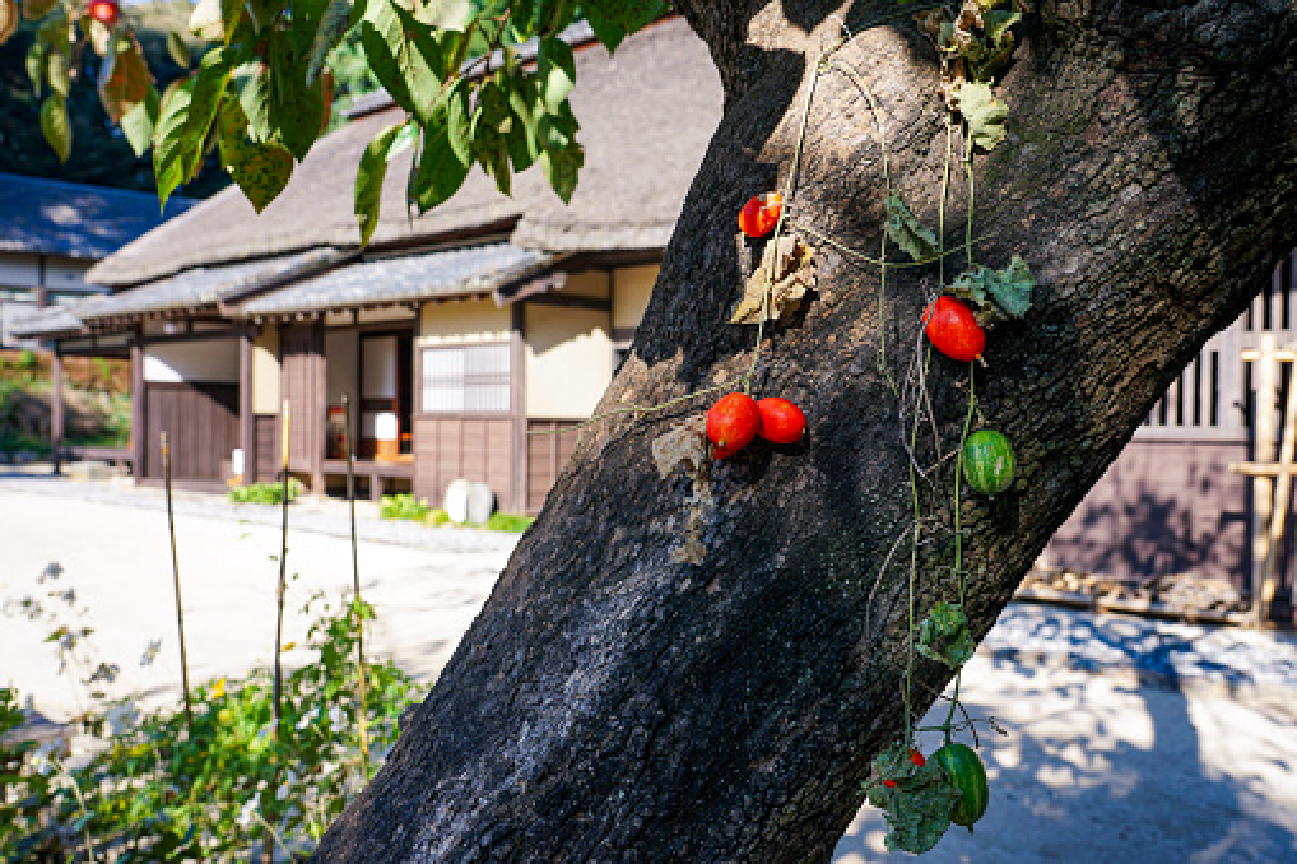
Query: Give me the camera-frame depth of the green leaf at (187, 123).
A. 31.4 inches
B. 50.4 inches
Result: A
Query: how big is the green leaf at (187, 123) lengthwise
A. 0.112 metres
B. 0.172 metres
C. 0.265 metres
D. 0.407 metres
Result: A
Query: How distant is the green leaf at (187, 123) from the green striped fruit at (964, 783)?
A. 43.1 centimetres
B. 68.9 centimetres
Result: B
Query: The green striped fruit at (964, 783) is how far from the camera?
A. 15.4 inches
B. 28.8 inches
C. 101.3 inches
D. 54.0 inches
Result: B
